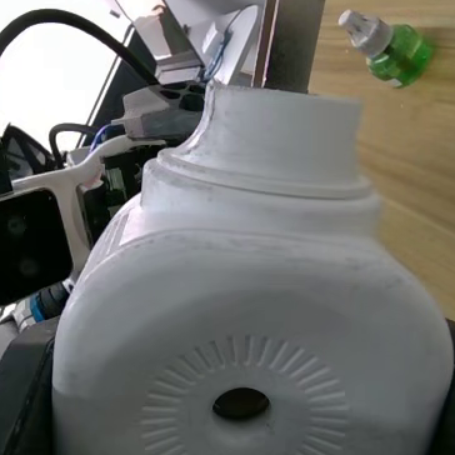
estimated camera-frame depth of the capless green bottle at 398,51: 0.395 m
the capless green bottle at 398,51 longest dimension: 0.072 m
